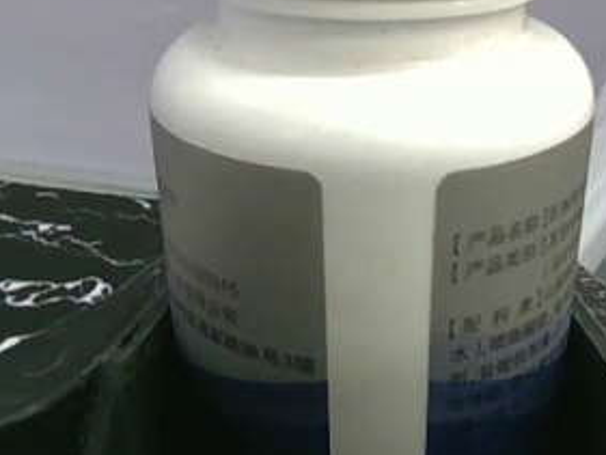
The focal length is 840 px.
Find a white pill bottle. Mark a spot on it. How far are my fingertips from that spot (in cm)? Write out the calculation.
Where the fingertips would meet: at (369, 255), depth ≈ 14.9 cm
White pill bottle: at (369, 132), depth ≈ 7.6 cm
Ahead = object depth - fingertip depth = 7.6 - 14.9 = -7.3 cm
Right of the fingertips ≈ 0.1 cm
Down from the fingertips ≈ -2.0 cm
Distance = √(ahead² + right² + down²) = √((-7.3)² + 0.1² + (-2.0)²) = 7.6 cm
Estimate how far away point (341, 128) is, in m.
0.076
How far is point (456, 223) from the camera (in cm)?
8.0
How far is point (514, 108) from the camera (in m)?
0.081
